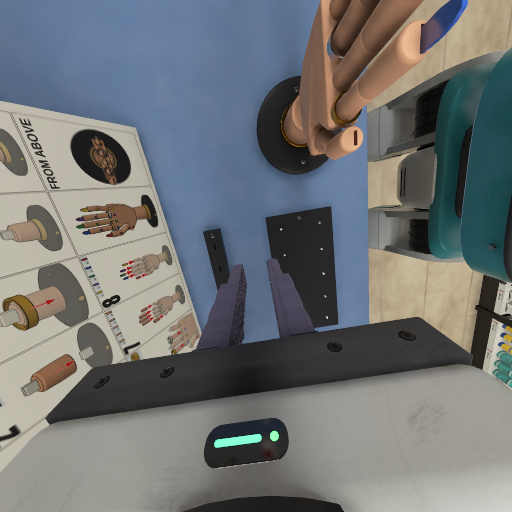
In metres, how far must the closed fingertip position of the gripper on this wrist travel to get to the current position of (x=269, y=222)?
0.170

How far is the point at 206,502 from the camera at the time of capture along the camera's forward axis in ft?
0.119

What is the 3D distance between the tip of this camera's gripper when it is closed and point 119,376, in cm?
14.8

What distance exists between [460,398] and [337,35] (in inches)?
8.70

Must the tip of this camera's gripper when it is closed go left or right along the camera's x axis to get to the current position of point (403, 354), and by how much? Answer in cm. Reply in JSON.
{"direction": "right", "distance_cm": 4.4}

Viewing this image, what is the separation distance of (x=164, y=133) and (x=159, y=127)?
11mm

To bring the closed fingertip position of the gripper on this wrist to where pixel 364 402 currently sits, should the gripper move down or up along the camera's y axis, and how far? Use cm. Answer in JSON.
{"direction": "down", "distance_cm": 1.8}

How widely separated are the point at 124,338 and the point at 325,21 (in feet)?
1.384

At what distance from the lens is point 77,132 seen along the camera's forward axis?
25.2cm

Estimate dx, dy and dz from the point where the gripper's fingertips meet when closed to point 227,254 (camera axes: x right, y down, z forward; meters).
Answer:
(-0.056, -0.020, 0.173)

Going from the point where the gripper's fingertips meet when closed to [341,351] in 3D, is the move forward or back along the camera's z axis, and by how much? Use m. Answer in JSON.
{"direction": "back", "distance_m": 0.144}

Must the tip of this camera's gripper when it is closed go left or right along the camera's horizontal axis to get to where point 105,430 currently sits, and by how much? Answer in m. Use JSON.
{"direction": "left", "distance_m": 0.041}

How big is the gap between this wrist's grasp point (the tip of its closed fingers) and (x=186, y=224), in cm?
21.6

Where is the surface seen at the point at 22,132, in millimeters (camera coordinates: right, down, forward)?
(-253, -134, 212)

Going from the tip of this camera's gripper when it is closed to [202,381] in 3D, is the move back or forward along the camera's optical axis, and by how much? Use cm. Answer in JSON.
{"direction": "back", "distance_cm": 14.5}

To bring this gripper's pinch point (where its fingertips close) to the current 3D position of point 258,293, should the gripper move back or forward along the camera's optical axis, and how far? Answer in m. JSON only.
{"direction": "forward", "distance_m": 0.198}

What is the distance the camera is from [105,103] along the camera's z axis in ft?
1.014

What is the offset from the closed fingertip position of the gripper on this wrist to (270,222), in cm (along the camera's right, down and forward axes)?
(2.6, -7.8, 14.9)

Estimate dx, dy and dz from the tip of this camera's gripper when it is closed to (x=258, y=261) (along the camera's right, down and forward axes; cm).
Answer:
(0.4, -0.6, 17.8)

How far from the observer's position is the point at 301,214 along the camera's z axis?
0.353 m
